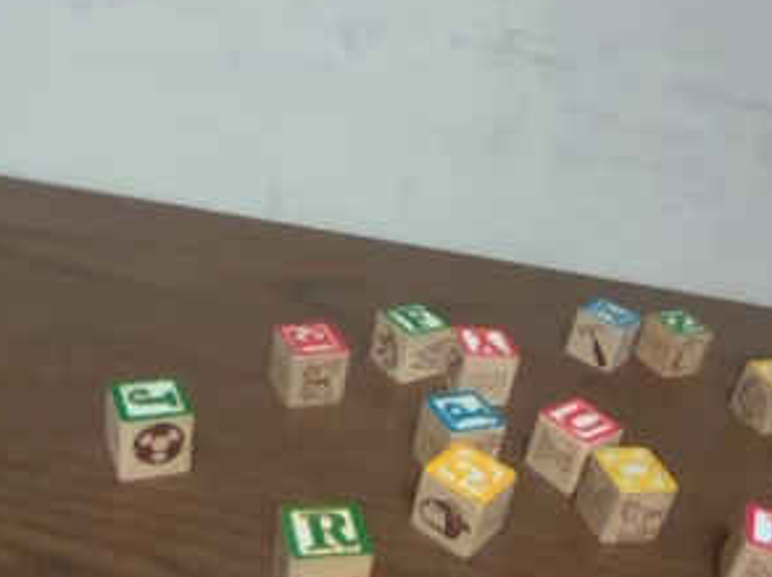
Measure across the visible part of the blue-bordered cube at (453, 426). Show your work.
Physical span: about 3.9 cm
Opposite edges: (417, 430), (504, 421)
Span in the image = sqrt((504 - 417)^2 + (430 - 421)^2) = 87 px
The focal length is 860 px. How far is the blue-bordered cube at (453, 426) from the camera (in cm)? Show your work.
Distance from the camera = focal length * physical span / span in the image = 860 * 3.9 / 87 = 38.6 cm
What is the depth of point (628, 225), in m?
0.609
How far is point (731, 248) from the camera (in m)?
0.619
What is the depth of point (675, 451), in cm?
44.7
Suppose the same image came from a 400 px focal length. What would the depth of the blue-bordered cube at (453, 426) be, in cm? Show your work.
Distance from the camera = focal length * physical span / span in the image = 400 * 3.9 / 87 = 17.9 cm
